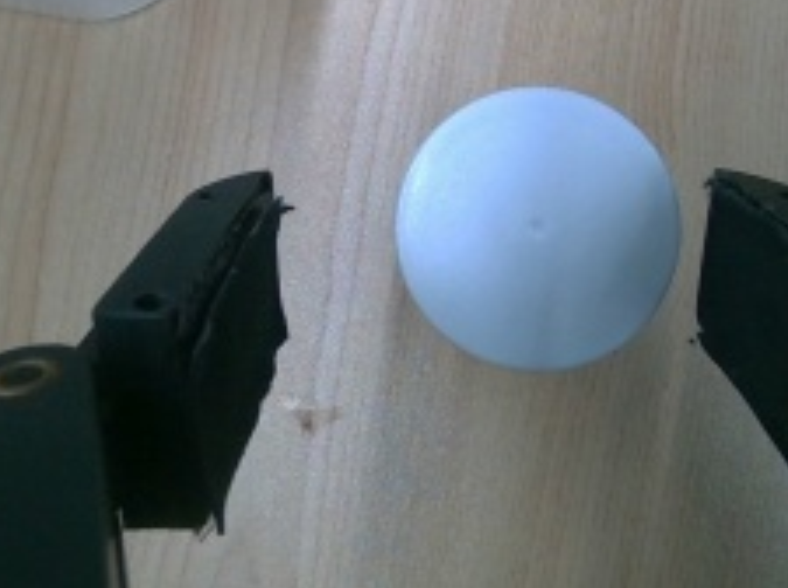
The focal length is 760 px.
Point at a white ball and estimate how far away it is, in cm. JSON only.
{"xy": [541, 215], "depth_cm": 10.9}
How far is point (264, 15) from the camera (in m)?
0.168
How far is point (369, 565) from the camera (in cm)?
16.1
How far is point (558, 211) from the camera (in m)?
0.109
